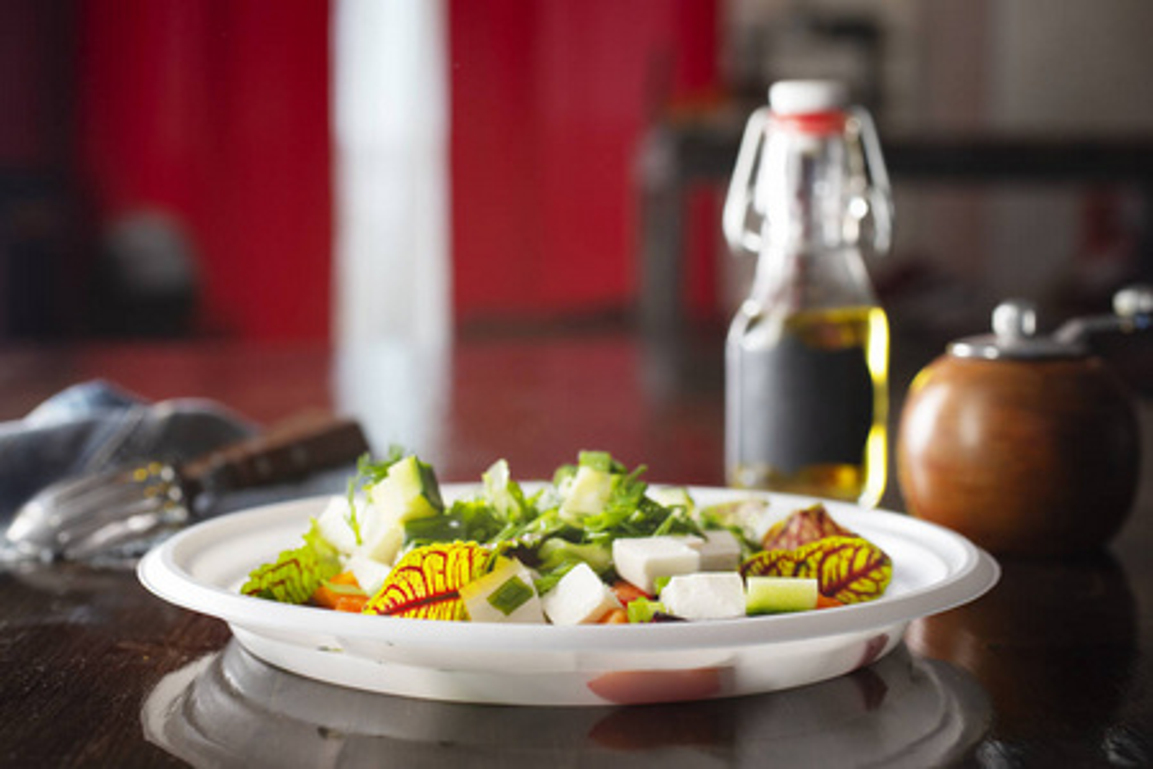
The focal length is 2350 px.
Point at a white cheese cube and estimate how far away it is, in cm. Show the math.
Position in the image: (705, 595)
Edges: (662, 595), (744, 595)
Apparent span = 744 - 662 = 82 px
Real span ≈ 2.4 cm
Depth = focal length × real span / apparent span = 2350 × 2.4 / 82 = 68.8 cm
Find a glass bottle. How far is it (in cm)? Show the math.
Position in the image: (808, 303)
Edges: (808, 83), (808, 493)
Apparent span = 493 - 83 = 410 px
Real span ≈ 18.1 cm
Depth = focal length × real span / apparent span = 2350 × 18.1 / 410 = 103.7 cm
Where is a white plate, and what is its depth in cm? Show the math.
Position in the image: (554, 647)
Edges: (147, 585), (969, 601)
Apparent span = √((969 - 147)² + (601 - 585)²) = 822 px
Real span ≈ 23.5 cm
Depth = focal length × real span / apparent span = 2350 × 23.5 / 822 = 67.2 cm
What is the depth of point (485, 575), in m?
0.689
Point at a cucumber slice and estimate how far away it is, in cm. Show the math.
Position in the image: (408, 490)
Edges: (372, 496), (439, 485)
Apparent span = √((439 - 372)² + (496 - 485)²) = 68 px
Real span ≈ 2.2 cm
Depth = focal length × real span / apparent span = 2350 × 2.2 / 68 = 76.0 cm
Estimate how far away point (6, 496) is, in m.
1.035
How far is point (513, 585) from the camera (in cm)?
69.0
